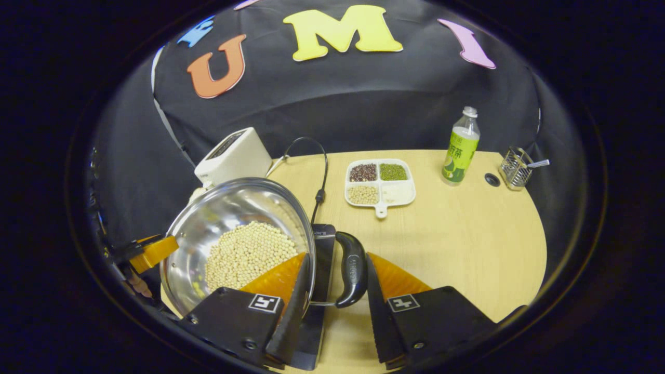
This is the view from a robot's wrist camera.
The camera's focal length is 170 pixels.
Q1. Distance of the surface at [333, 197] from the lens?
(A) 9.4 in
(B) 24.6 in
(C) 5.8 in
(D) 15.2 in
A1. (D)

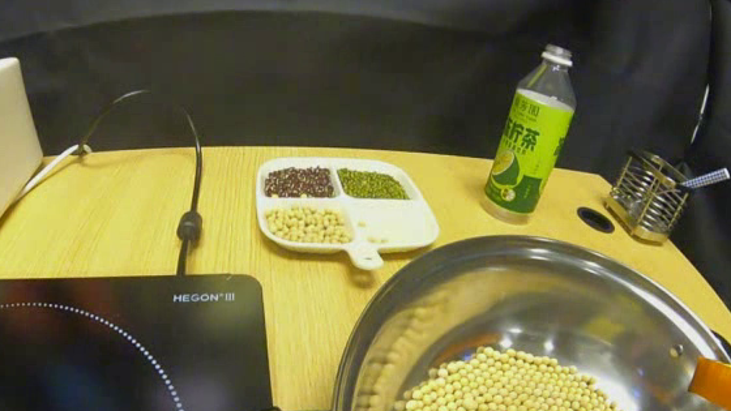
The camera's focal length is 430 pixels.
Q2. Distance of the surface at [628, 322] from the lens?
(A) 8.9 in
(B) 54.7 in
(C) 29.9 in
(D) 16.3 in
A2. (A)

